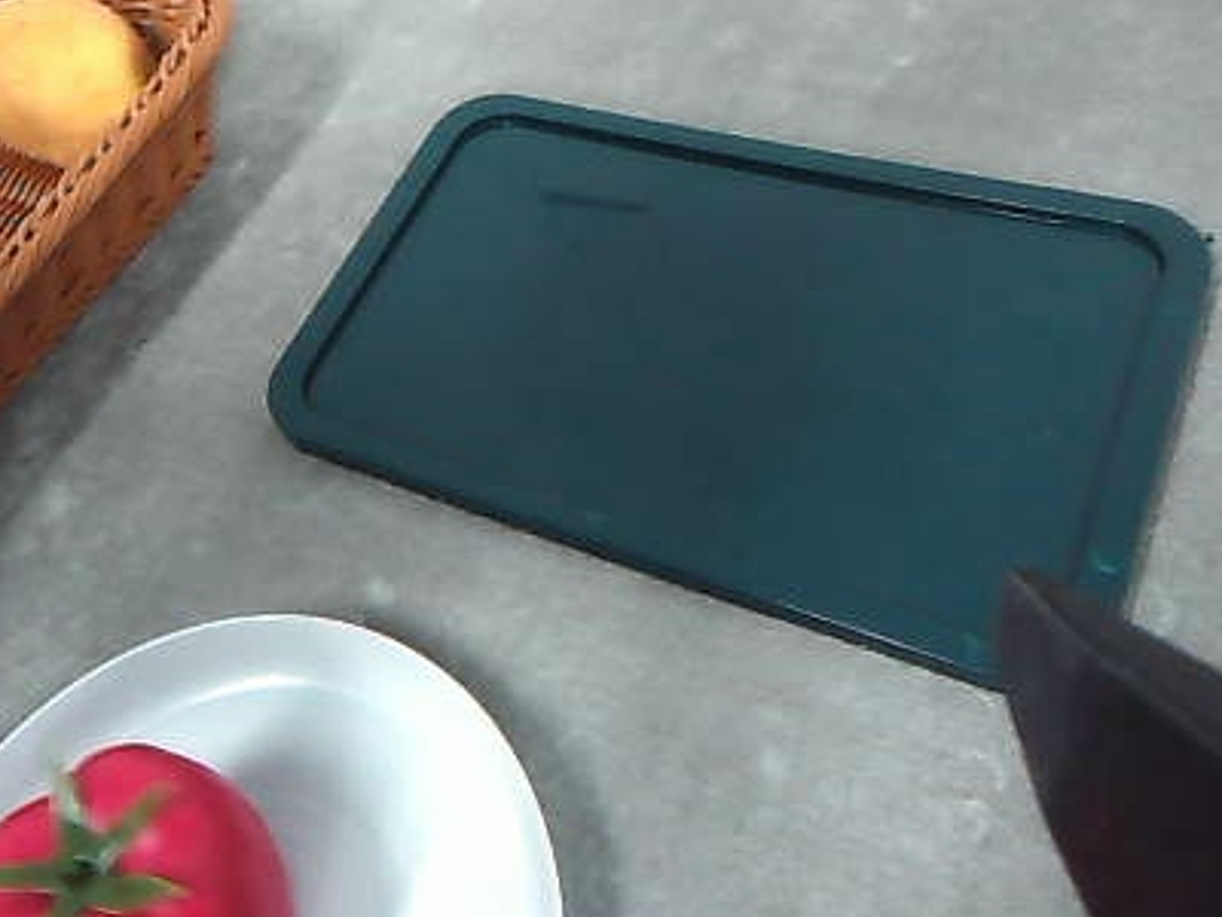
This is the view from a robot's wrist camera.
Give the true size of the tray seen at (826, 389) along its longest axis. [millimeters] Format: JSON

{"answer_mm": 269}

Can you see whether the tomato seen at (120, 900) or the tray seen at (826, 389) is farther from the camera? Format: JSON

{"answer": "tray"}

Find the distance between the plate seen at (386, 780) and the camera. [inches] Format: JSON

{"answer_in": 14.6}

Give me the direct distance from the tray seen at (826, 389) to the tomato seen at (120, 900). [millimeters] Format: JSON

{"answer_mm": 238}

